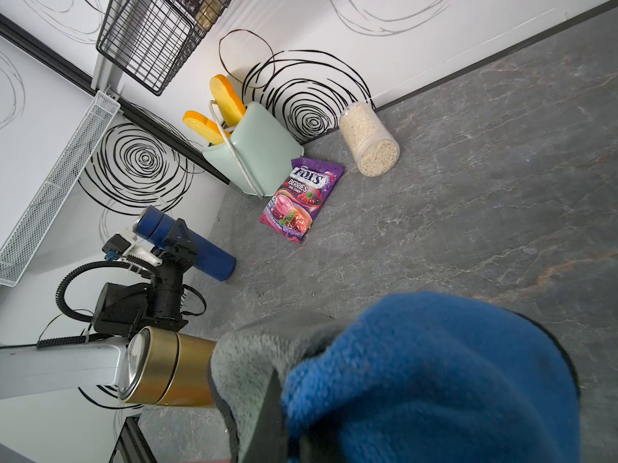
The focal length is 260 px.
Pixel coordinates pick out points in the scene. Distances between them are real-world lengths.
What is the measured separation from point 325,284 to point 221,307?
0.976ft

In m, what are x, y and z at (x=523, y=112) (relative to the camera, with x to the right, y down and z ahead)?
(0.254, -0.132, 0.327)

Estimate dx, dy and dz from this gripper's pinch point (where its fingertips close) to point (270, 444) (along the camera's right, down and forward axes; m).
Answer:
(-0.003, -0.003, -0.035)

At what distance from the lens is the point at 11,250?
50.1 cm

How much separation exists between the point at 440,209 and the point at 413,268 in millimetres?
80

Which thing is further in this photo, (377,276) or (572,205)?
(377,276)

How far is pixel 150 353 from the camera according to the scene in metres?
0.228

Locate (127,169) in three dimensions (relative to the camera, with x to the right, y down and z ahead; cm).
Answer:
(-52.6, -16.8, 71.2)

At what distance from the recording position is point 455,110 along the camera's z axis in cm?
39.1

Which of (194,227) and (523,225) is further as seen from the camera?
(194,227)

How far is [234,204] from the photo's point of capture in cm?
76.8

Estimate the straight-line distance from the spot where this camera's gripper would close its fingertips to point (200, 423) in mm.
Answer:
517

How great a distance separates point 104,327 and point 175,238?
178 millimetres

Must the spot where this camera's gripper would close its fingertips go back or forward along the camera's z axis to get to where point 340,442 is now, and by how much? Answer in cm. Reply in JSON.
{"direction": "back", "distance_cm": 3.4}

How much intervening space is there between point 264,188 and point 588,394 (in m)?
0.515

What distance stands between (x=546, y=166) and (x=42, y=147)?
951 millimetres

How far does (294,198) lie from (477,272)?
31.4 centimetres

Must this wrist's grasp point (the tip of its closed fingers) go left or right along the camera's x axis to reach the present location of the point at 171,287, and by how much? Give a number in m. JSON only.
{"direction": "left", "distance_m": 0.245}

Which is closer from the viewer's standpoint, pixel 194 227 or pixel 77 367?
pixel 77 367

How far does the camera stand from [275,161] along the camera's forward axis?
1.766 ft

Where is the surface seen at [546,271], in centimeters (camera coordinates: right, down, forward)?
(21.8, 3.4, 25.5)

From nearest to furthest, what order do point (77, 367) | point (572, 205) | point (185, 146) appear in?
point (572, 205)
point (77, 367)
point (185, 146)

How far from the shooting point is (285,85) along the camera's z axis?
54.8 cm

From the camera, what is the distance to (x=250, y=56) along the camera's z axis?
0.505 m

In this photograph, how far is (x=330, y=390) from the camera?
6.3cm

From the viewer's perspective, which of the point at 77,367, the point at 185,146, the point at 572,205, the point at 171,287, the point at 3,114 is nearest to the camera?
the point at 572,205

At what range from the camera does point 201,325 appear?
613 mm
